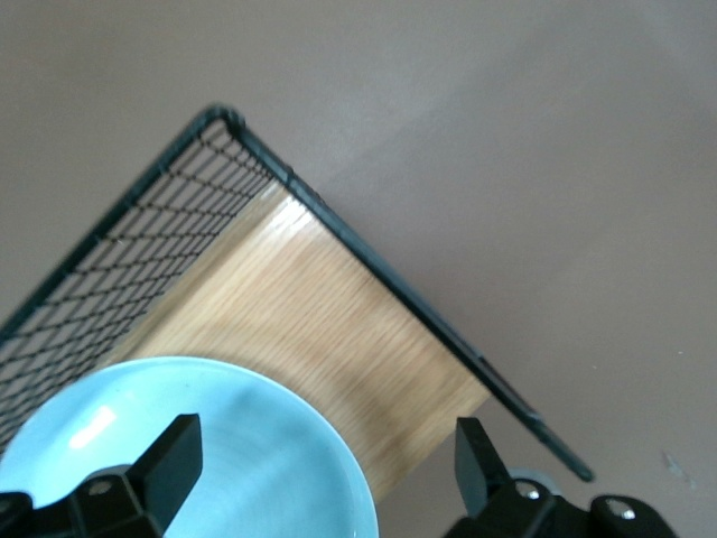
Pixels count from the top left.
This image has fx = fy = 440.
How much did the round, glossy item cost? The price cannot be determined from the photo.
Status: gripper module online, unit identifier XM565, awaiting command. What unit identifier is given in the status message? The unit identifier is XM565.
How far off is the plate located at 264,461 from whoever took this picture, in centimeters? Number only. 21.7
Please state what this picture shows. The picture shows a light blue dish and a wood-grain panel beside a dark wire-mesh frame, with black gripper fingers at the lower edge.
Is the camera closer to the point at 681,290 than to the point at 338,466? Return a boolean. False
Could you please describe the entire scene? A dark wire rack with a mesh side and a wood-grain surface stands against a plain greyish-brown background. A shiny light blue dish lies at the lower left, partly covering the wood-grain surface. Two black gripper fingers extend into view from the bottom edge.
